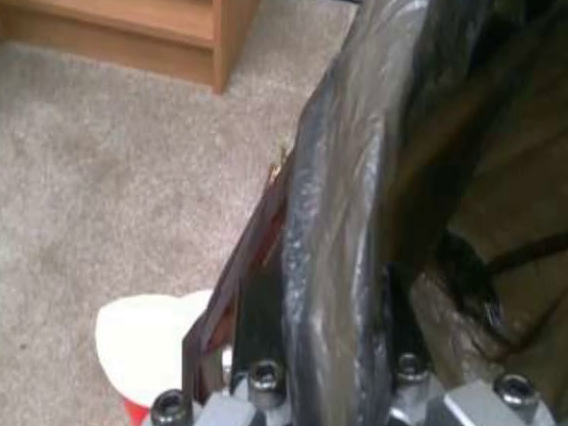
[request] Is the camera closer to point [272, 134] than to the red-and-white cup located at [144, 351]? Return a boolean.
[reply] false
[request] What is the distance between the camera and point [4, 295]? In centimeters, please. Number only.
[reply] 56.1
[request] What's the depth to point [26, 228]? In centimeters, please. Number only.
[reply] 61.9
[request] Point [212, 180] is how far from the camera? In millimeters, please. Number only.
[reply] 698
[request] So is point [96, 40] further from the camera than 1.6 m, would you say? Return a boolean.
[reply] false
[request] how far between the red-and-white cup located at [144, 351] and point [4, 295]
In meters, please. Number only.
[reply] 0.255
